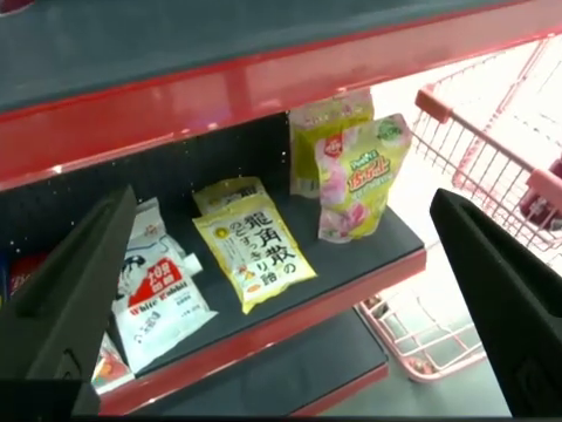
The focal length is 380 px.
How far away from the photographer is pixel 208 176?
702 millimetres

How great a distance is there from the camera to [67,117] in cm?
21.5

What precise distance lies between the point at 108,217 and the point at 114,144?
148 mm

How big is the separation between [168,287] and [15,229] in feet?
0.882

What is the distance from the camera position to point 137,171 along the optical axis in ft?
2.022

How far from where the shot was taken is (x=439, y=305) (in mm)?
1197

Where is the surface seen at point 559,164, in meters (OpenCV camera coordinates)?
(0.380, -0.063, 0.552)

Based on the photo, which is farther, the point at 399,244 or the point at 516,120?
the point at 516,120

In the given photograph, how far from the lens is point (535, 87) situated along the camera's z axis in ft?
2.680

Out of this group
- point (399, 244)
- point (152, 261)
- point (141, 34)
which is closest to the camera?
point (141, 34)

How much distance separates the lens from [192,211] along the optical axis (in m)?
0.680

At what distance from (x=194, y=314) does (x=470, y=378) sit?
855mm

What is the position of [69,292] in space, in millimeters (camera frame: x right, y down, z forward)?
(-46, 18, 81)

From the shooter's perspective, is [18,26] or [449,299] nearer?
[18,26]

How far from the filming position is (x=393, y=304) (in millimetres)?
1165

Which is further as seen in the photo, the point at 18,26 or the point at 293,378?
the point at 293,378

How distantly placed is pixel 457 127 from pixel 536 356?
61.3cm

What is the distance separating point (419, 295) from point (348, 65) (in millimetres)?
1053

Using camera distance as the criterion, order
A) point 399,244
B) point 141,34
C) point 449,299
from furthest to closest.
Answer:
point 449,299
point 399,244
point 141,34

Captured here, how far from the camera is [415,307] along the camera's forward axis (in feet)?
3.841

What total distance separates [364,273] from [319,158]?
0.686 feet

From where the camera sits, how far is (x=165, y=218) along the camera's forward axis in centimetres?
66.8

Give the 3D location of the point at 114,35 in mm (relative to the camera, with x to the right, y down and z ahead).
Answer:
(-118, -123, 264)
